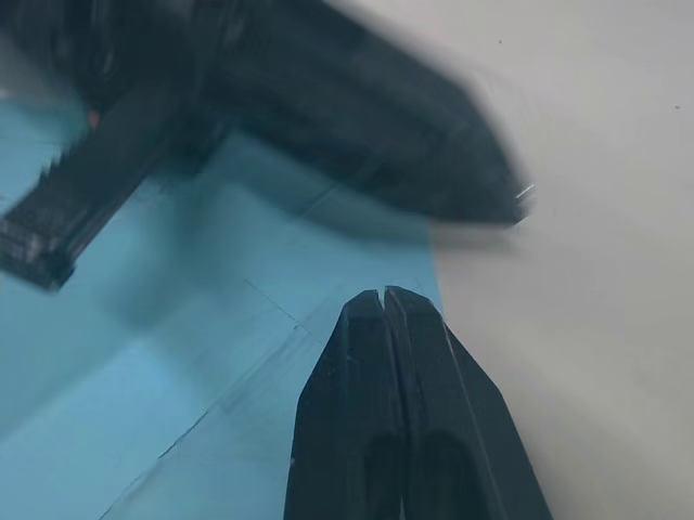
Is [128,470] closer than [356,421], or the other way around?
[356,421]

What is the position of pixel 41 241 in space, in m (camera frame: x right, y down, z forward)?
(-0.051, -0.003, 0.070)

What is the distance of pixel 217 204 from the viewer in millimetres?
116

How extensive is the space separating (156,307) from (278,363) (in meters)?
0.034

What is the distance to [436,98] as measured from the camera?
3.23 inches

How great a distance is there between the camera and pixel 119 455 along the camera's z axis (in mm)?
85

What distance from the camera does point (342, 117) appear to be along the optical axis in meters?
0.082

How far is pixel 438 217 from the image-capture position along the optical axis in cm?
8.4

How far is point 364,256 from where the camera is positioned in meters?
0.110

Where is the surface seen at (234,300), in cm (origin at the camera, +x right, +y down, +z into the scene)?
(-2.8, 1.1, 10.4)

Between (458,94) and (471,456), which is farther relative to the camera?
(458,94)

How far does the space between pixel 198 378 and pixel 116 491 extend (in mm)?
25

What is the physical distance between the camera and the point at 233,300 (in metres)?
0.104

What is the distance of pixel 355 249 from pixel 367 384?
51mm

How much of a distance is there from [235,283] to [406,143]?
5.4cm

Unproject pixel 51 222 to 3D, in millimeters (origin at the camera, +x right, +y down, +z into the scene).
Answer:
(-51, -6, 72)

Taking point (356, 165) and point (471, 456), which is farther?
point (356, 165)

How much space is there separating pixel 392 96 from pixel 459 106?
0.52 inches

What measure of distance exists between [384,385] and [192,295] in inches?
2.38

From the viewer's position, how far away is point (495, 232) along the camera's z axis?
10.9 centimetres

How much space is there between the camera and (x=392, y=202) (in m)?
0.090
